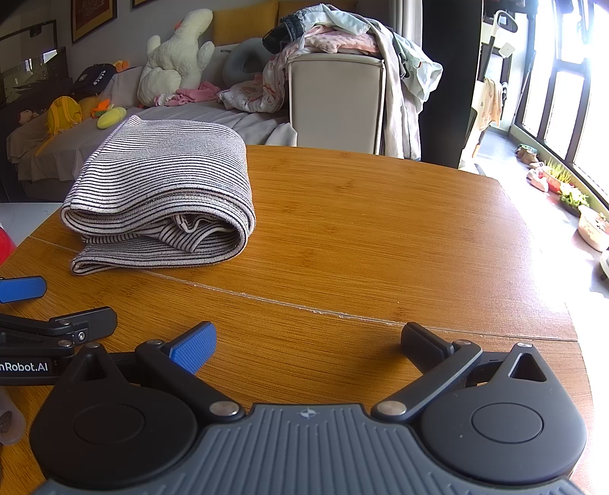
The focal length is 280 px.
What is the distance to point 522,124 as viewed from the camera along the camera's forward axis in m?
2.645

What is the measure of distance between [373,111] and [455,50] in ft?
2.182

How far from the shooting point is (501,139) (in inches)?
104.75

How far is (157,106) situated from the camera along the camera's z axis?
115.4cm

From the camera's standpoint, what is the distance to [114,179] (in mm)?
188

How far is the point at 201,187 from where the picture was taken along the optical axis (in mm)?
183

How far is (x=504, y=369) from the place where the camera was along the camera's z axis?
0.065 metres

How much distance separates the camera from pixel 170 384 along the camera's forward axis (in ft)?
0.216

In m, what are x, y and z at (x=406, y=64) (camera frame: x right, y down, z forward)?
(0.314, -0.623, 0.712)

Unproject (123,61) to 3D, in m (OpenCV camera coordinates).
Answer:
(-1.366, -1.465, 1.380)

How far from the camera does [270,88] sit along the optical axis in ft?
2.452

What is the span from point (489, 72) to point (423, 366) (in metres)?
4.064

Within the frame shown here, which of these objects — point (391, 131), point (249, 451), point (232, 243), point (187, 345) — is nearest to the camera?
point (249, 451)

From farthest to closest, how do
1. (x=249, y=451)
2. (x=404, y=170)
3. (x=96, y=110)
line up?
(x=96, y=110), (x=404, y=170), (x=249, y=451)

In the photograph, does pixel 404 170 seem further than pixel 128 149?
Yes

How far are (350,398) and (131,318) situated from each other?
15.0cm

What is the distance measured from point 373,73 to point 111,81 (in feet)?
6.251

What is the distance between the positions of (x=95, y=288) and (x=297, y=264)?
16.9 centimetres

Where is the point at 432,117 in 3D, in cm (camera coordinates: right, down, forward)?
(53.6, -60.9, 102.9)

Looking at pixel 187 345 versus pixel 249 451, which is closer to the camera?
pixel 249 451

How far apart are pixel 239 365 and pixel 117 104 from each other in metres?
2.074

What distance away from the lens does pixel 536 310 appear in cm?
16.6
